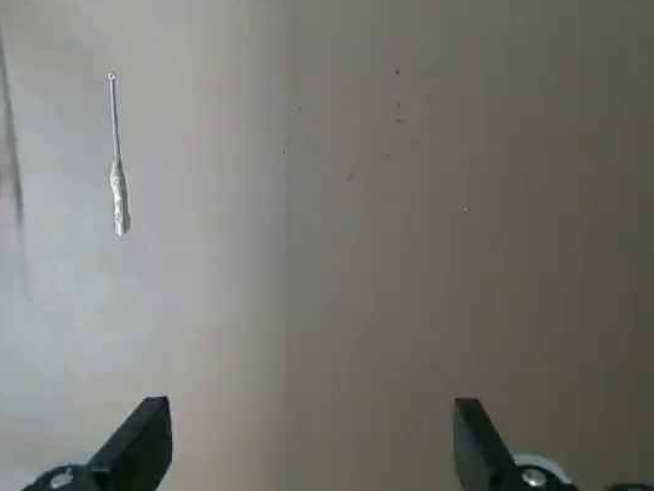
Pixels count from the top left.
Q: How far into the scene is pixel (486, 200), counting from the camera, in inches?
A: 22.8 inches.
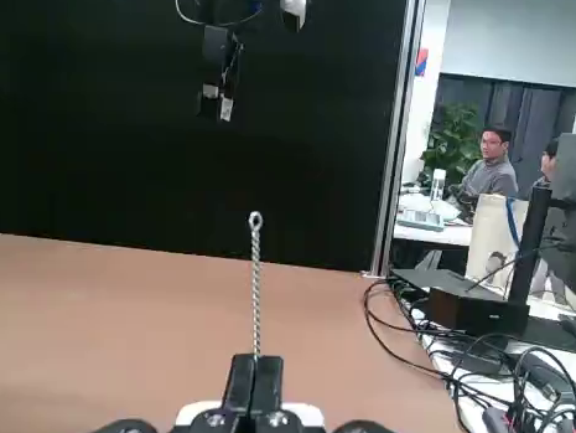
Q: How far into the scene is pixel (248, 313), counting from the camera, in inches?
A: 40.8 inches.
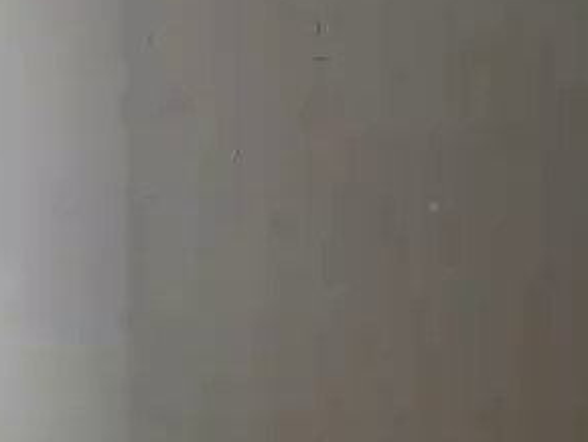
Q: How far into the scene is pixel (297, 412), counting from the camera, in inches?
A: 23.5 inches.
